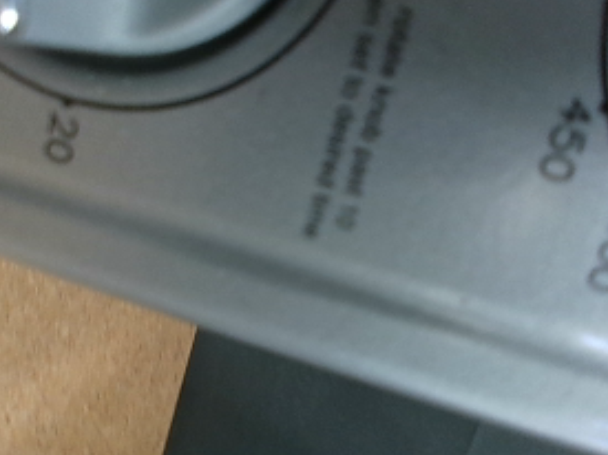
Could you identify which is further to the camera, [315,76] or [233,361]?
[233,361]

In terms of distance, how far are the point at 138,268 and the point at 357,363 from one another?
0.02 m

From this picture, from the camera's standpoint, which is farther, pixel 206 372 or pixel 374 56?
pixel 206 372

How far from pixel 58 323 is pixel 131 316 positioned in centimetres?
6.9

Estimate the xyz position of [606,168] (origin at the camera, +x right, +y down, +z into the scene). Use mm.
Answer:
(23, -4, 52)

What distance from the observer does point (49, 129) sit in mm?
60

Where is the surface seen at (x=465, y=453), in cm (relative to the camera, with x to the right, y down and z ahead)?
(9.9, 13.9, 41.5)

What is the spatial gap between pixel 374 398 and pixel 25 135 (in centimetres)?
39.2

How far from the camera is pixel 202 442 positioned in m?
0.48

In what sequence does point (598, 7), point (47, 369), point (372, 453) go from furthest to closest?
point (372, 453) → point (47, 369) → point (598, 7)

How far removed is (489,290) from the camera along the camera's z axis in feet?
0.18

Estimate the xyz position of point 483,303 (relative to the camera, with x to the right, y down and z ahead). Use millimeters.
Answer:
(15, 6, 56)

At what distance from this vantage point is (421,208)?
0.181 feet

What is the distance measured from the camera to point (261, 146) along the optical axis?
56 mm

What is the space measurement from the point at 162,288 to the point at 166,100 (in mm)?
17

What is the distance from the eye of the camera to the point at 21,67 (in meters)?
0.06

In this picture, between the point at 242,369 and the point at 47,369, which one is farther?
the point at 242,369

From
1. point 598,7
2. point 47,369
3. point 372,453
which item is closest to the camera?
point 598,7

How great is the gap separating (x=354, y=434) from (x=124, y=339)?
0.17 metres

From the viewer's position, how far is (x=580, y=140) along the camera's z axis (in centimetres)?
5.2

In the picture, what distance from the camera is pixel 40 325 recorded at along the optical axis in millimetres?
280

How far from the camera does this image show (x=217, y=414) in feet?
1.54
